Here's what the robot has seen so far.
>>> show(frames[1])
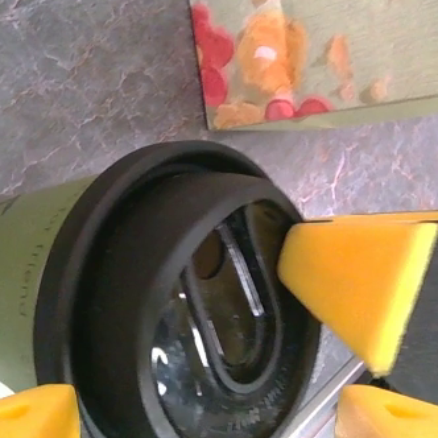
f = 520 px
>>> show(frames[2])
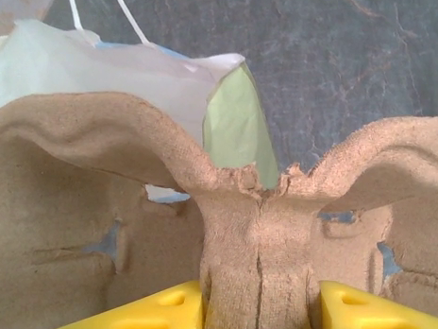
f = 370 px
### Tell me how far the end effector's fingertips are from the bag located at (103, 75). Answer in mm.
Approximately 241 millimeters.

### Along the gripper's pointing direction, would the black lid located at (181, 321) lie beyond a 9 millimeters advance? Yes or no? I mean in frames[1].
yes

